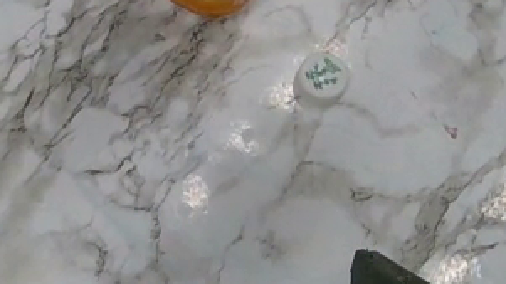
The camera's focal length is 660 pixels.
- Is the white cap more than 5 cm in width?
- No
- So how far away from us is the white cap in this picture?
- Approximately 38.5 cm
